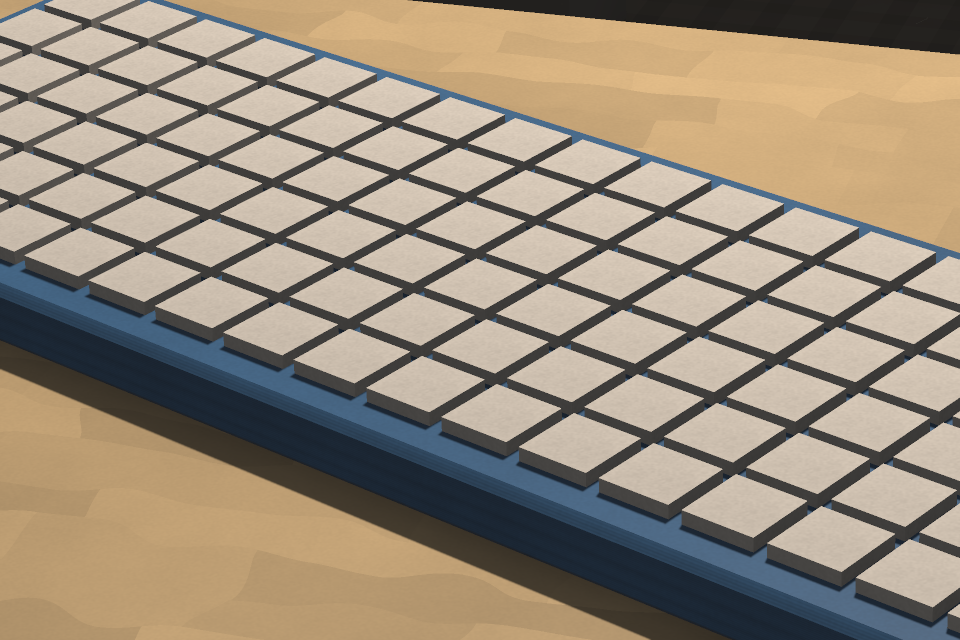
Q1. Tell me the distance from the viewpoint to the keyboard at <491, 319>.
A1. Roughly 73.9 cm

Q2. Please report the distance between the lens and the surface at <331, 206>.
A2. Roughly 78.5 cm

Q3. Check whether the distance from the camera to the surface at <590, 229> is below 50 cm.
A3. No

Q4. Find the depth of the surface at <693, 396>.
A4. Roughly 70.2 cm

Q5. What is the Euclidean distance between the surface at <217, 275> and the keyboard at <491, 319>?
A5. Roughly 6.0 cm

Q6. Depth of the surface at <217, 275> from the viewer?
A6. Roughly 76.0 cm

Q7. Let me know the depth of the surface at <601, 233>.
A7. Roughly 76.5 cm

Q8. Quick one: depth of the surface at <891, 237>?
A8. Roughly 76.4 cm

